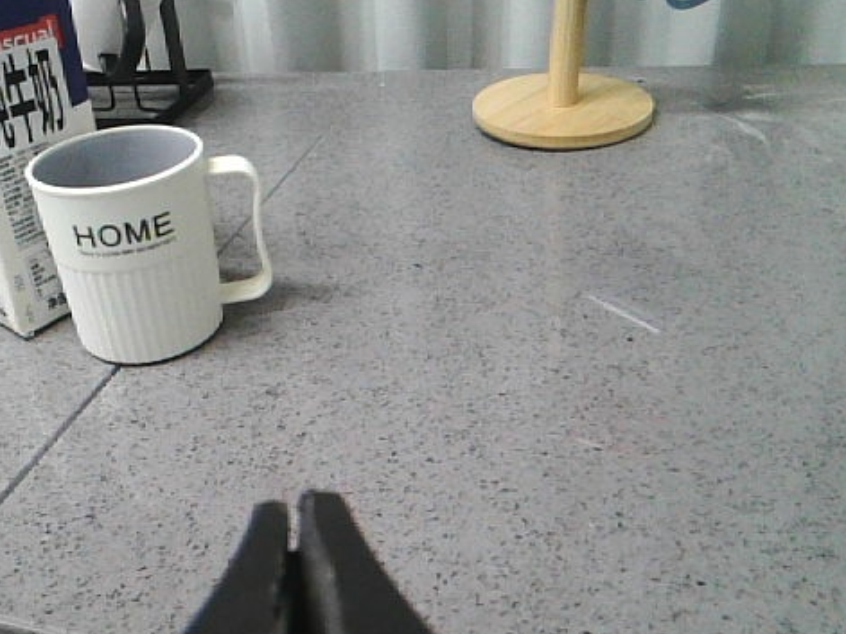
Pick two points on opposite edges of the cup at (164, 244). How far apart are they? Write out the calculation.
Real size ≈ 11.5 cm
Edge pixels: (125, 126), (197, 343)
Size in the image = √((197 - 125)² + (343 - 126)²) = 229 px
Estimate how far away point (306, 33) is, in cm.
82.3
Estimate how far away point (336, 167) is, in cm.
62.8
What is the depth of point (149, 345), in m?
0.43
